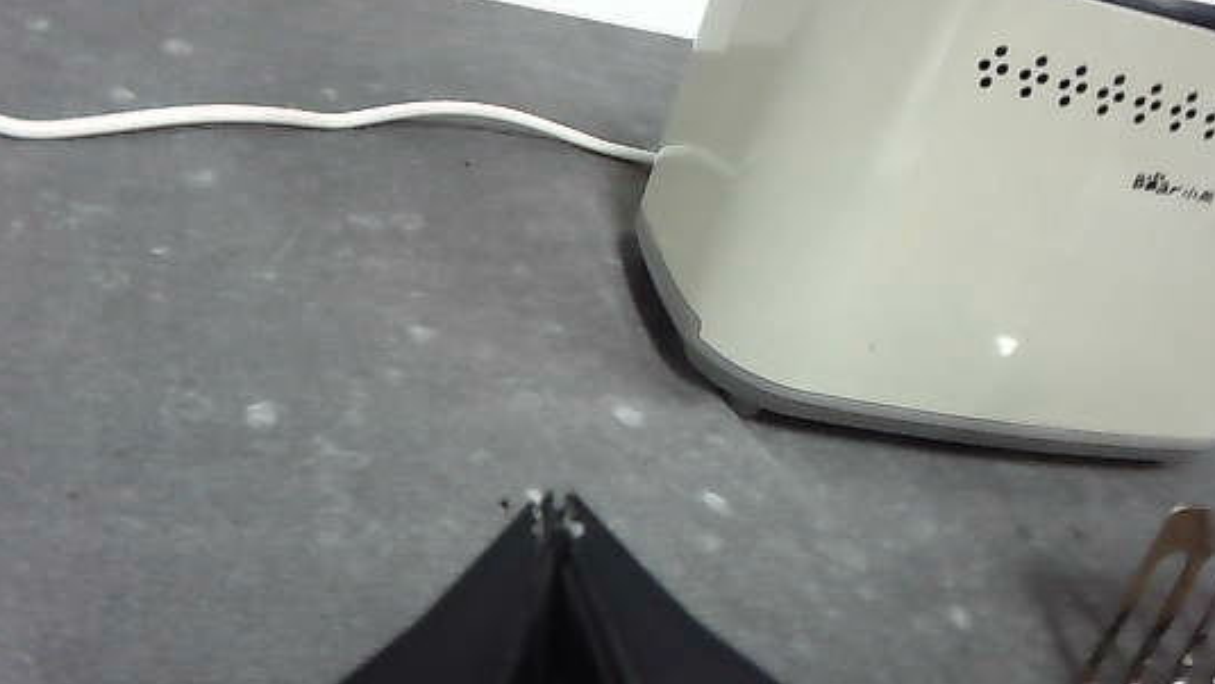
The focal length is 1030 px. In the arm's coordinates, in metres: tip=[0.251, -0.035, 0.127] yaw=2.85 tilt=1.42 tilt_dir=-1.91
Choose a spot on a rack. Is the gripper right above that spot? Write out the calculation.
Rack: at (1175, 626)
Spot straight below the gripper: below the image
Gap right in the image ≈ 0.241 m
Gap up in the image ≈ 0.146 m
Image right, in the arm's axes = (cos(yaw), sin(yaw)) = (cos(2.85), sin(2.85)) = (-0.958, 0.287)
Image up, in the arm's axes = (-sin(yaw), cos(yaw)) = (-0.287, -0.958)
Move = gap right * image right + gap up * image up = 0.241 * (-0.958, 0.287) + 0.146 * (-0.287, -0.958) = (-0.273, -0.071) m
New position = tip + move = (0.251, -0.035) + (-0.273, -0.071) = (-0.022, -0.106) m
Length of the move = sqrt((-0.273)^2 + (-0.071)^2) = 0.282 m
Lined up (within 0.02 m)? 0.282 >= 0.02, so no
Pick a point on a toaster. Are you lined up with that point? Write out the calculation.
Toaster: at (948, 205)
Spot straight below the gripper: below the image
Gap right in the image ≈ 0.126 m
Gap up in the image ≈ 0.192 m
Image right, in the arm's axes = (cos(yaw), sin(yaw)) = (cos(2.85), sin(2.85)) = (-0.958, 0.287)
Image up, in the arm's axes = (-sin(yaw), cos(yaw)) = (-0.287, -0.958)
Move = gap right * image right + gap up * image up = 0.126 * (-0.958, 0.287) + 0.192 * (-0.287, -0.958) = (-0.176, -0.148) m
New position = tip + move = (0.251, -0.035) + (-0.176, -0.148) = (0.075, -0.183) m
Length of the move = sqrt((-0.176)^2 + (-0.148)^2) = 0.230 m
Lined up (within 0.02 m)? 0.230 >= 0.02, so no
